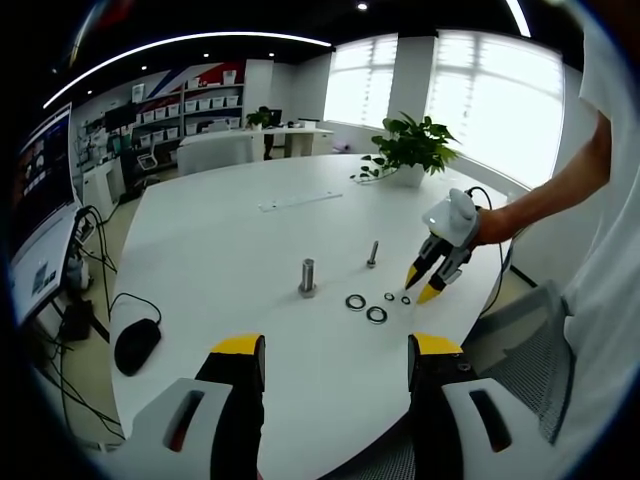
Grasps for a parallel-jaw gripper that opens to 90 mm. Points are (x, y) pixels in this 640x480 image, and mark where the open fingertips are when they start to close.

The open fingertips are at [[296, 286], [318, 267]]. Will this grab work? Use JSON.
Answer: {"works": true}

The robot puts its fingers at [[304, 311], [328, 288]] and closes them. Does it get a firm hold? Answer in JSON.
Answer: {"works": false, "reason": "misses"}

